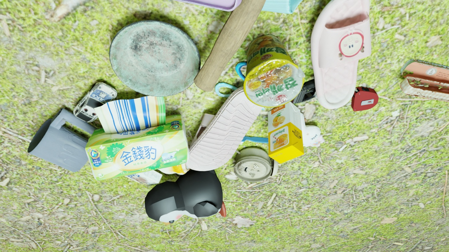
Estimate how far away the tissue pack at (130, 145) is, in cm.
65.4
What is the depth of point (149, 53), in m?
0.559
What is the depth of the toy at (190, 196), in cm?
78.9
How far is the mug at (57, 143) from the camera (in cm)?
69.9
